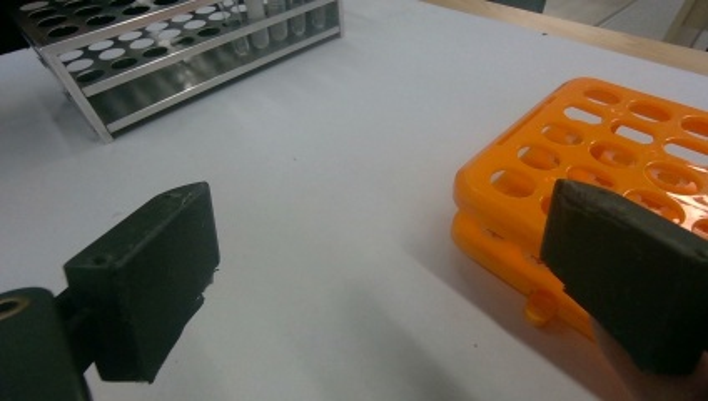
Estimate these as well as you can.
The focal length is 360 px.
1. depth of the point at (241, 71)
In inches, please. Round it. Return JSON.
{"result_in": 12}
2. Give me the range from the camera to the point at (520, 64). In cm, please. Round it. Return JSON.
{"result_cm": 31}
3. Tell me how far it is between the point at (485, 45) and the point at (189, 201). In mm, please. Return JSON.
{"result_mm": 341}
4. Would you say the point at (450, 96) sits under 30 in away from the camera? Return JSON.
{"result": true}
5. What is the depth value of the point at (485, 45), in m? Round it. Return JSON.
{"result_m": 0.34}
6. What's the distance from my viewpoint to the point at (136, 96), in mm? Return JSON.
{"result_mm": 276}
